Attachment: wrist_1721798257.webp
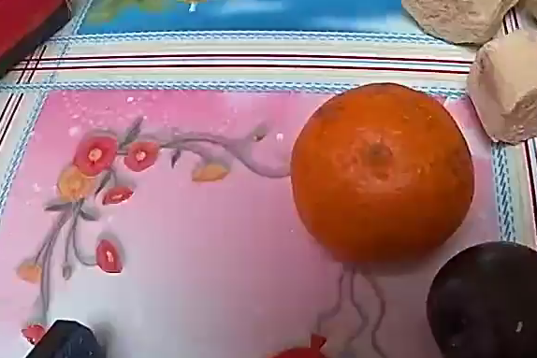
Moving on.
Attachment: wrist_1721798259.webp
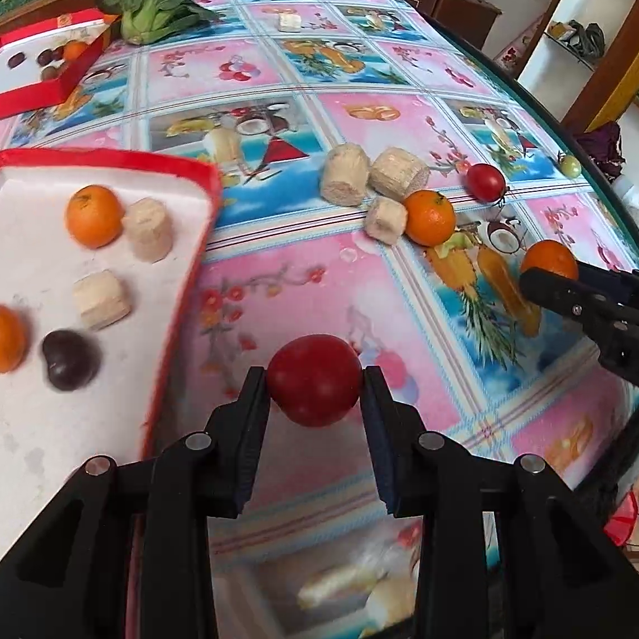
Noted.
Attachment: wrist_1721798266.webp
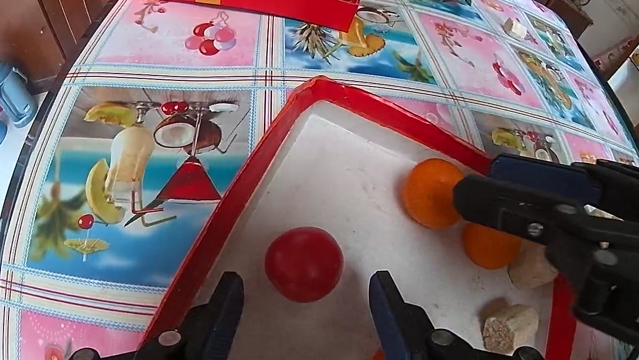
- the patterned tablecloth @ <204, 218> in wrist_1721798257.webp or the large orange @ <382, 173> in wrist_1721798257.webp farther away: patterned tablecloth
